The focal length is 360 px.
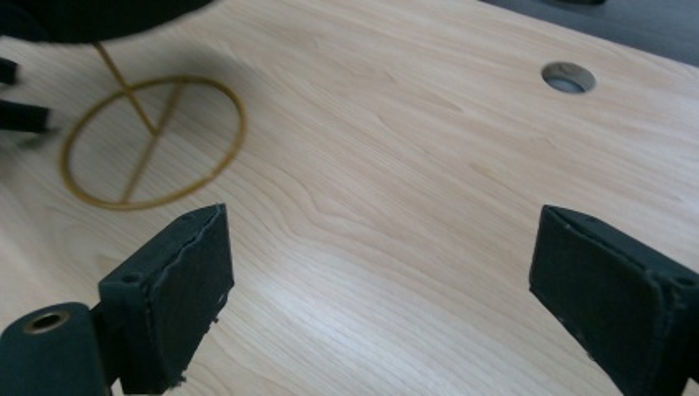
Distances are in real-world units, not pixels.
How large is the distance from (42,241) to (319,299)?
0.21m

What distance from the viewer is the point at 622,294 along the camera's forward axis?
0.07 m

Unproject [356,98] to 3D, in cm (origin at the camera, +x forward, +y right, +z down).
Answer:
(34.3, 0.8, -9.5)

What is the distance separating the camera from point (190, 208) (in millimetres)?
277

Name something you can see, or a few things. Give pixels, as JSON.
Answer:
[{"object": "ring", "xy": [152, 141]}]

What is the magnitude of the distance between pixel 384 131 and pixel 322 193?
8.5 centimetres

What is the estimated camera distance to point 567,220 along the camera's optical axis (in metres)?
0.08

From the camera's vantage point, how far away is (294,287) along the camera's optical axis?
0.786ft

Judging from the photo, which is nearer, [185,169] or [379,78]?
[185,169]

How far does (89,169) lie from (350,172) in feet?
0.72

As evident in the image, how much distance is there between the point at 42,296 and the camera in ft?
0.79

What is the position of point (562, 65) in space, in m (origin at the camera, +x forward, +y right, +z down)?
(0.364, 0.219, -0.135)

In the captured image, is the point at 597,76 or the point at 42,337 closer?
the point at 42,337

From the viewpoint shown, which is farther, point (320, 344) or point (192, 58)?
point (192, 58)

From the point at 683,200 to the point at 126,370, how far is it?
1.174 feet

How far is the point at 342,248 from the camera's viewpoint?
0.25 metres

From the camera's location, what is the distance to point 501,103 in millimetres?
333

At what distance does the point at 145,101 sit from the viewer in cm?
35.0
